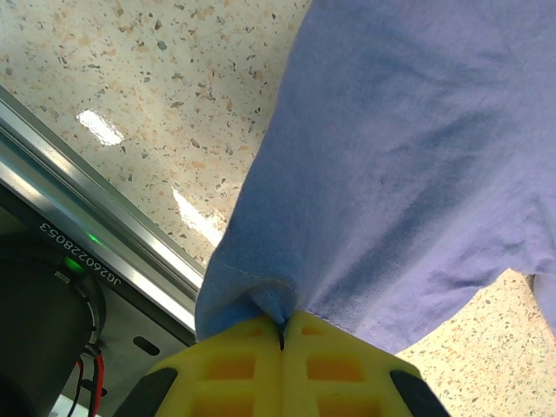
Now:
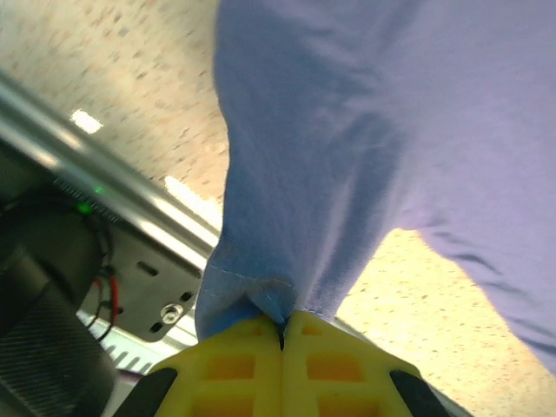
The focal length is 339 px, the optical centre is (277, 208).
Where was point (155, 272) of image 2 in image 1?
[156, 351]
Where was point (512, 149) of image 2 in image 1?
out of view
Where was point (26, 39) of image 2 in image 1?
[29, 39]
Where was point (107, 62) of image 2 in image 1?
[133, 82]
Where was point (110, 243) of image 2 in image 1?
[104, 313]
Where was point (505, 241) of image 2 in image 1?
out of view
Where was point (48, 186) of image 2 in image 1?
[31, 234]
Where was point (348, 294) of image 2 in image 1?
hidden
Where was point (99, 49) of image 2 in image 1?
[126, 64]
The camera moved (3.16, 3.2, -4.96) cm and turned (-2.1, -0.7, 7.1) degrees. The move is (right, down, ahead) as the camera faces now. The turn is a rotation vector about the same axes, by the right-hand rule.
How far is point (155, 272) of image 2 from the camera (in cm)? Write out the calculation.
In image 1: (156, 351)
Lens distortion: small
With the camera's turn undone = (156, 351) rotated by (2.1, 0.7, -7.1) degrees = (180, 349)
Parallax in y = 349 - 272 = 77 px
Pixels from centre = 349 - 208 = 141 px
Depth = (focal length * move down - pixels from centre * move ahead) / parallax = (339 * 3.2 - 141 * (-4.96)) / 77 = (1084.8 - (-699.36)) / 77 = 1784.16 / 77 = 23.2 cm
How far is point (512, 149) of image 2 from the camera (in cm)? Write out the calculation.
In image 1: out of view, so can't triangulate
Depth: about 25.7 cm
